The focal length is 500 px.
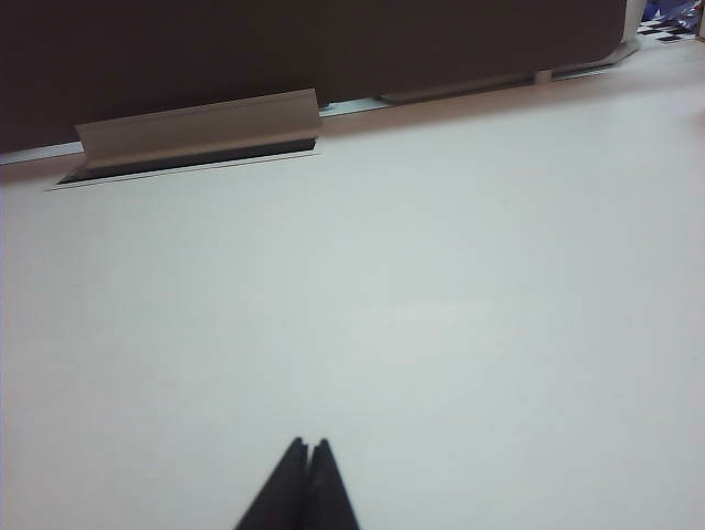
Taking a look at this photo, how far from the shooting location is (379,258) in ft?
1.35

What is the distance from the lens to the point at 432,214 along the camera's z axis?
1.499 ft

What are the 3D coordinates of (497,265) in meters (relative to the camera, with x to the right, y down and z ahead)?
(0.109, 0.000, 0.375)

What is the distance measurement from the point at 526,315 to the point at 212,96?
610mm

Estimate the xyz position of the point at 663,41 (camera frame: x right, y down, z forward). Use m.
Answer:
(0.501, -0.360, 0.803)

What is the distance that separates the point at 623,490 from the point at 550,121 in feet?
1.56

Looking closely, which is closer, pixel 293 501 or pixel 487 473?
pixel 293 501

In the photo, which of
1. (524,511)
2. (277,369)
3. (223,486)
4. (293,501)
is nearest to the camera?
(293,501)

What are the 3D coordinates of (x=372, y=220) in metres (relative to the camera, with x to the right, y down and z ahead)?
(0.019, -0.041, 0.466)

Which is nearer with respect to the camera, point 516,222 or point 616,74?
point 516,222

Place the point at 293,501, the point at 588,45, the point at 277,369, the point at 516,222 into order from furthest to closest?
the point at 588,45 → the point at 516,222 → the point at 277,369 → the point at 293,501

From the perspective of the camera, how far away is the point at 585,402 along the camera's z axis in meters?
0.26

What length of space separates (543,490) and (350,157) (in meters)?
0.46

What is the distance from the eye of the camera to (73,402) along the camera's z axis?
1.086 ft

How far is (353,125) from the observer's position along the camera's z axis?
0.71 metres

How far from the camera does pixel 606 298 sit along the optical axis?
0.32 metres

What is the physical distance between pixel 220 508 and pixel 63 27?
0.73 m

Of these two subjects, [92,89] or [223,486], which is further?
[92,89]

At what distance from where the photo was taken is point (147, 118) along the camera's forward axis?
2.472 feet

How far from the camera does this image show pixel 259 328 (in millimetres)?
361

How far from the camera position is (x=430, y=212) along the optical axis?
1.508ft

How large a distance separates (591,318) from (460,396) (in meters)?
0.10

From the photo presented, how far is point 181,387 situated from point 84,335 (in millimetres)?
122
